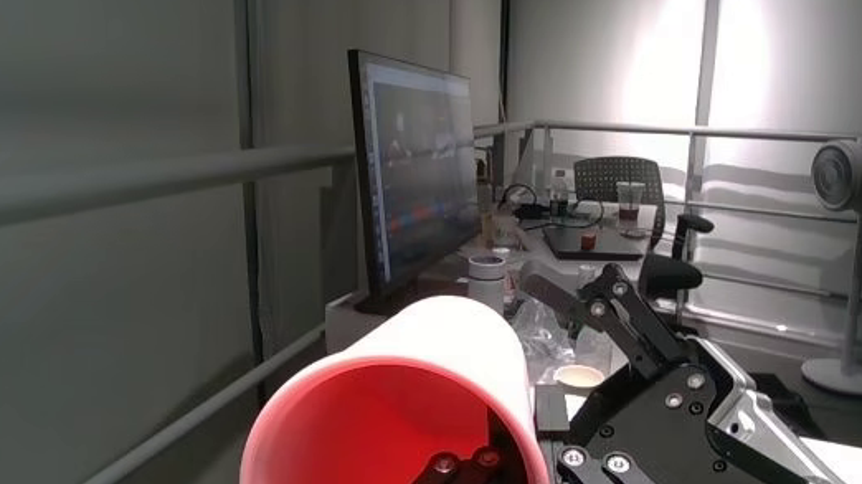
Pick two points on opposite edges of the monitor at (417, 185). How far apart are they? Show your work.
True span ≈ 36.4 cm
Opposite edges: (408, 62), (424, 271)
Span in pixels = √((424 - 408)² + (271 - 62)²) = 210 px
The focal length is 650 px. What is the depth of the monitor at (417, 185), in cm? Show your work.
Distance from the camera = focal length × true span / span in pixels = 650 × 36.4 / 210 = 112.7 cm
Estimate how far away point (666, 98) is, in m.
2.89
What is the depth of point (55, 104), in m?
0.84
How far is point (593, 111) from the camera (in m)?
3.03
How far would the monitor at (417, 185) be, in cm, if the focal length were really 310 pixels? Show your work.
Distance from the camera = focal length × true span / span in pixels = 310 × 36.4 / 210 = 53.7 cm
